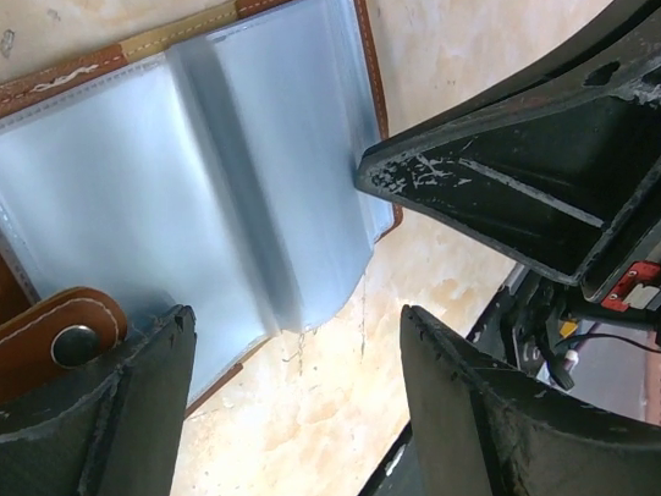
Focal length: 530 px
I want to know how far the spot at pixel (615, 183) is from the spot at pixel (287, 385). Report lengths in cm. Close to 12.7 centimetres.
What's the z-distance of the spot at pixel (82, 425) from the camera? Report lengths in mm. Close to 72 millimetres.
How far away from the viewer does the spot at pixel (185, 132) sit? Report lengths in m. Maybe 0.143 metres.
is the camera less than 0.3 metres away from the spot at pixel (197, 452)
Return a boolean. true
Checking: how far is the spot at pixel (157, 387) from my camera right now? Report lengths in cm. Maybe 10.9 centimetres.
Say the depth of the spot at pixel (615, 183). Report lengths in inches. Close to 6.4 inches.
